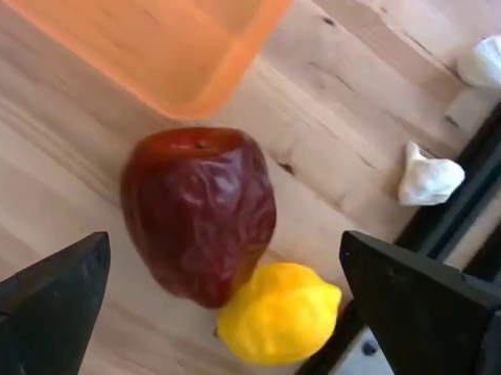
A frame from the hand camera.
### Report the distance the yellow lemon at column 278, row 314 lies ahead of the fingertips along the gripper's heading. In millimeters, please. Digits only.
49

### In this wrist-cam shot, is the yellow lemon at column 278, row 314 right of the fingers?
Yes

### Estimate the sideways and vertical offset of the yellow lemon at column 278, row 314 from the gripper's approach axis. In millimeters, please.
right: 30, down: 71

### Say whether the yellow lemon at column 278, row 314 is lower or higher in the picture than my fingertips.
Lower

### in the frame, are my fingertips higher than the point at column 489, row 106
No

